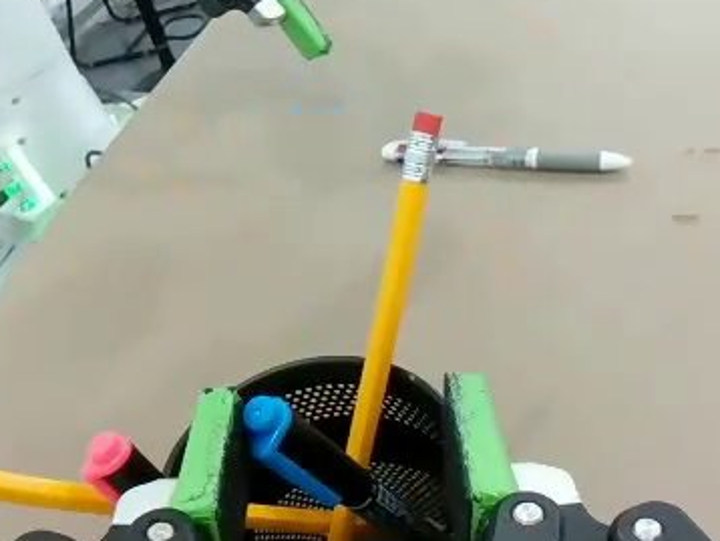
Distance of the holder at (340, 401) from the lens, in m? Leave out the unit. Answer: 0.208
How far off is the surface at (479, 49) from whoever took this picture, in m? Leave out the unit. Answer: 0.491
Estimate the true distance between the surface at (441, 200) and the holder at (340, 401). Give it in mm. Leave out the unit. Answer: 200
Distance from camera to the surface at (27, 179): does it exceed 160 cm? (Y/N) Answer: N
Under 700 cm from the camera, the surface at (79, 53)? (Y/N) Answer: Y
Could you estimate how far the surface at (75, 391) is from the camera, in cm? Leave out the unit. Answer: 35.3
